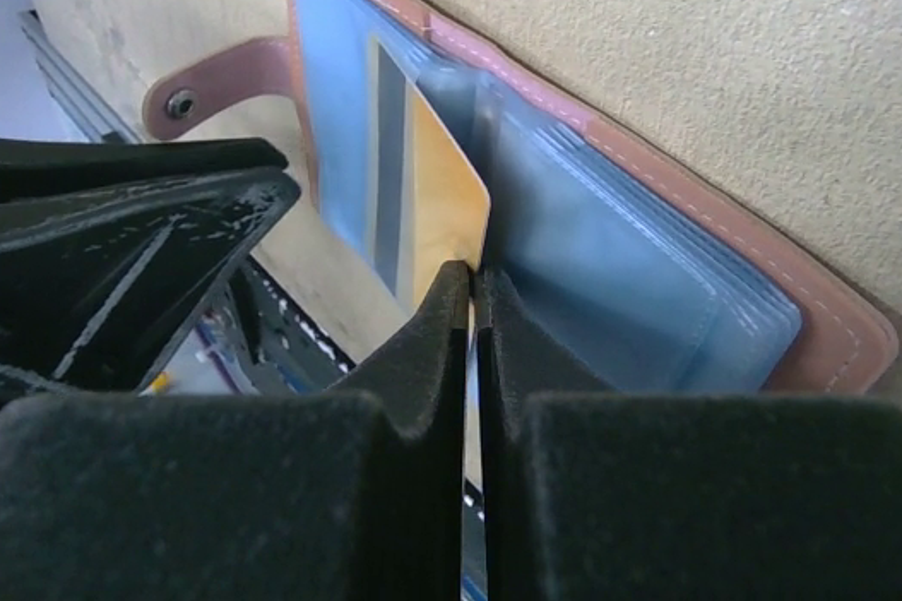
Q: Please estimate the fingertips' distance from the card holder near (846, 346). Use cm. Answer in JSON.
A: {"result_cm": 7.7}
